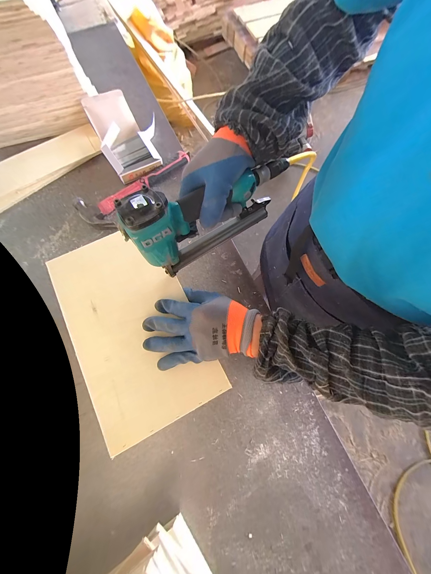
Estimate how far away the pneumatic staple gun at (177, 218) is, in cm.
32.7
